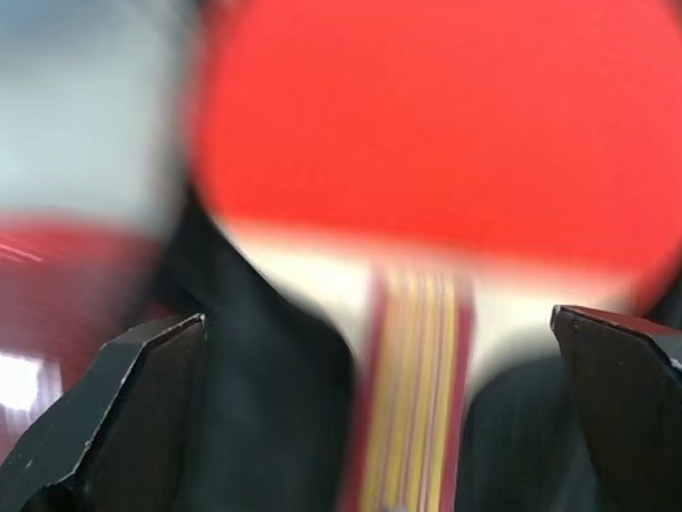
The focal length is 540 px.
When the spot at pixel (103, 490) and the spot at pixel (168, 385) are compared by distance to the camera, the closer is the spot at pixel (103, 490).
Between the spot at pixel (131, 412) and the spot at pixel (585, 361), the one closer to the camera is the spot at pixel (131, 412).
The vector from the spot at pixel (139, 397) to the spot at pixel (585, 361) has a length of 3 inches.
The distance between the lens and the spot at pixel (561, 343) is 4 inches.
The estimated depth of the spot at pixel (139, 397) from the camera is 3 inches.
